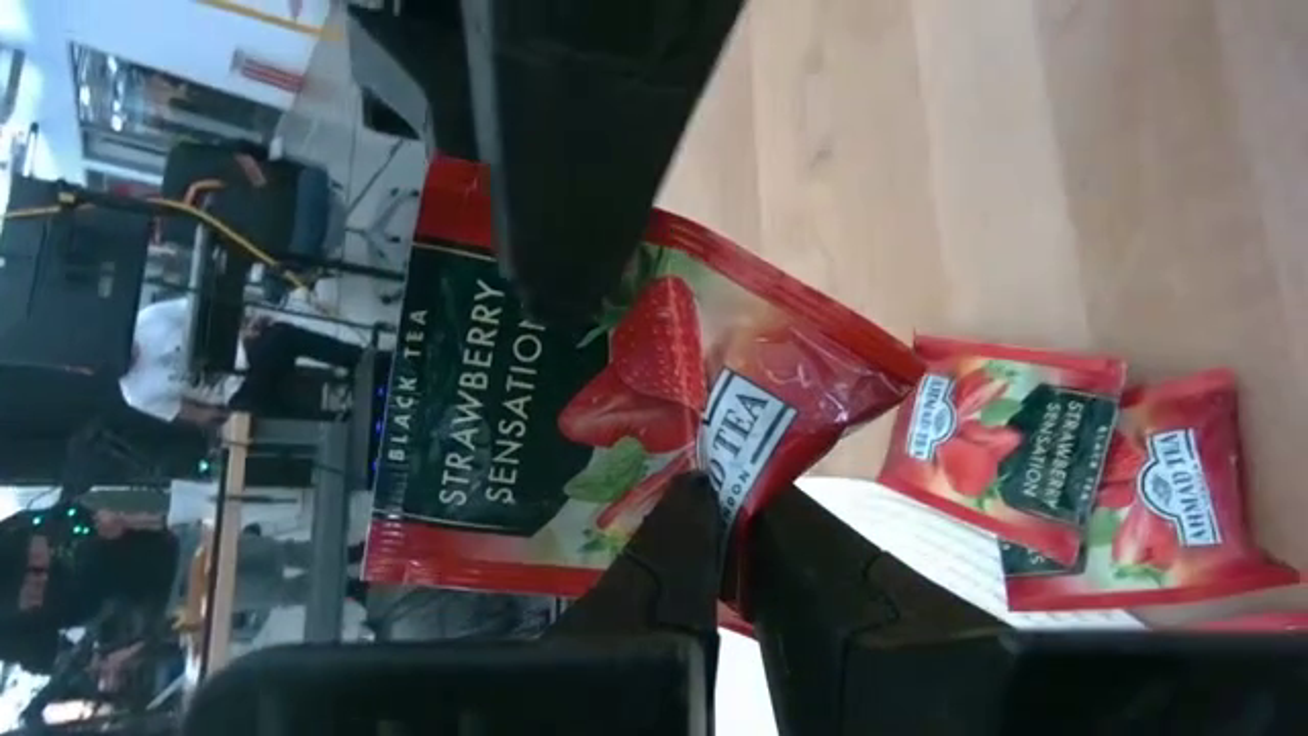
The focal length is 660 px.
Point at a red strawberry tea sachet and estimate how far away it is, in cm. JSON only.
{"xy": [1006, 418], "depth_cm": 22.2}
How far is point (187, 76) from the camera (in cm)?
439.7
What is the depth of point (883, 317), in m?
0.277
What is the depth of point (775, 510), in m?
0.089
